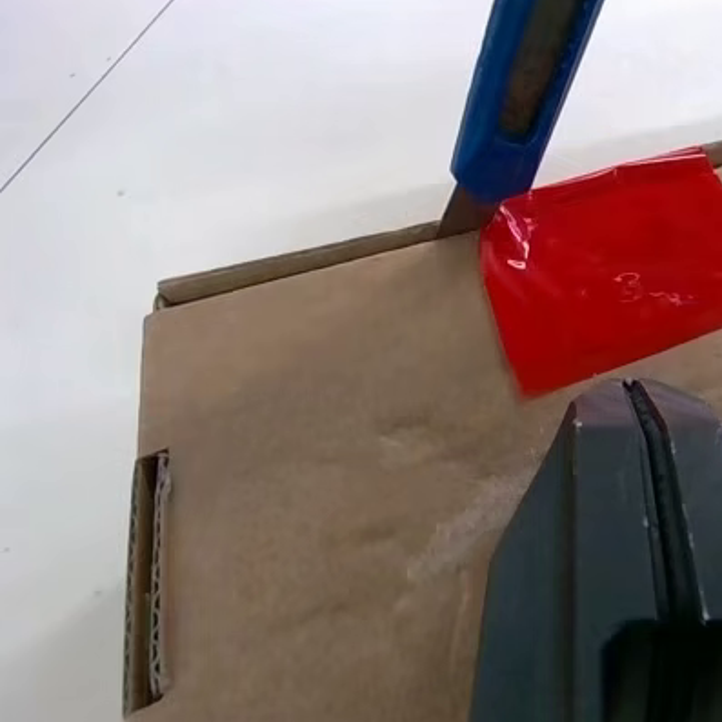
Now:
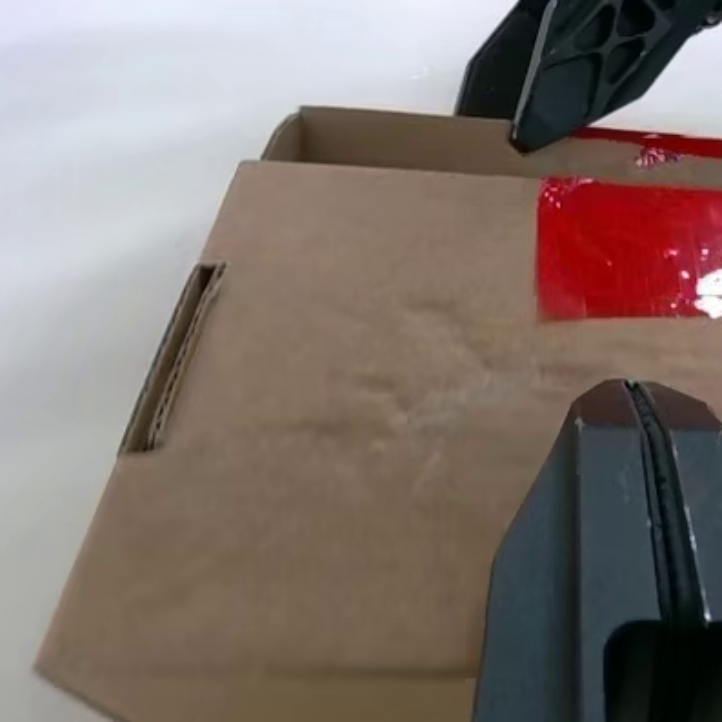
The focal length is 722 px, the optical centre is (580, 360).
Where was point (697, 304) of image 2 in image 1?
moved
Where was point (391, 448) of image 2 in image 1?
moved
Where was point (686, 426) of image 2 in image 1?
on the gripper
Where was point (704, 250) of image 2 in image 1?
moved
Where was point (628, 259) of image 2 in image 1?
moved
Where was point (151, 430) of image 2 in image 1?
on the gripper
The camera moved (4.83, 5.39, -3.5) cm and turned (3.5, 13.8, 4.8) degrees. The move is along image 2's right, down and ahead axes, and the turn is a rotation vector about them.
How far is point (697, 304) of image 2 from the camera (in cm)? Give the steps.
In image 1: it moved, so can't triangulate
Depth by eye ≈ 12.4 cm
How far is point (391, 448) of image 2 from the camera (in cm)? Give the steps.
In image 1: it moved, so can't triangulate
Depth by eye ≈ 10.2 cm
